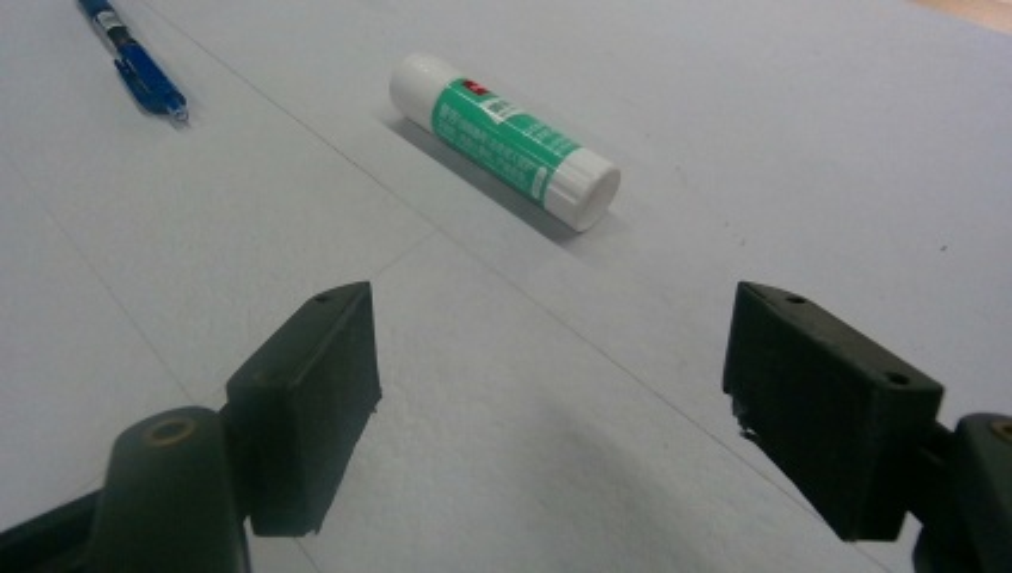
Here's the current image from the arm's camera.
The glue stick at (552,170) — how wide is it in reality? 2.5 centimeters
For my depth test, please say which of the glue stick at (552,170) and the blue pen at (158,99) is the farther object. the blue pen
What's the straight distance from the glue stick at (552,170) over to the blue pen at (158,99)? 16.9 centimeters
